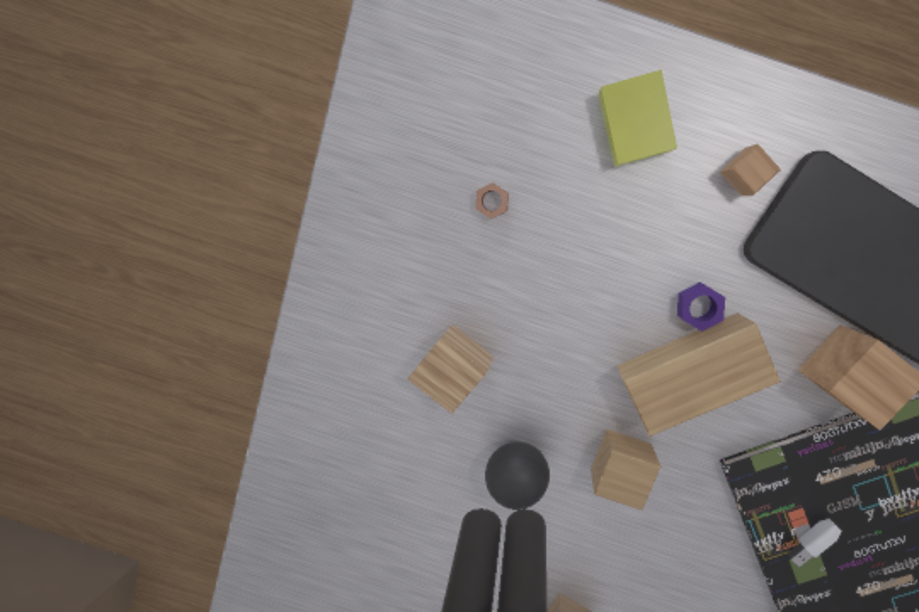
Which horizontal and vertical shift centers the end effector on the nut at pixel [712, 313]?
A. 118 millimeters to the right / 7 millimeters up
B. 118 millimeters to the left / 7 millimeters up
A.

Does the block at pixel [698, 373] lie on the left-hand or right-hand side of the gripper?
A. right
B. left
A.

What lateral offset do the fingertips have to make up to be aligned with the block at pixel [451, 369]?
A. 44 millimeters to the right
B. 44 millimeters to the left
B.

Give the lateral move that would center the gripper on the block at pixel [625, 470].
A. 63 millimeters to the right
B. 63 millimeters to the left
A.

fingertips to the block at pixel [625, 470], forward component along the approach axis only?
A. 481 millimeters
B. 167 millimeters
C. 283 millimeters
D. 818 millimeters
B.

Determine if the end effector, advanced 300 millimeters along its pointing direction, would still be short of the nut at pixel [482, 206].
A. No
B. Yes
A.

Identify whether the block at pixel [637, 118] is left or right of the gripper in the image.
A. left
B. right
B.

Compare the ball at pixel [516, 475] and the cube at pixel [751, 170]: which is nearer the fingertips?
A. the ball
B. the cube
A.

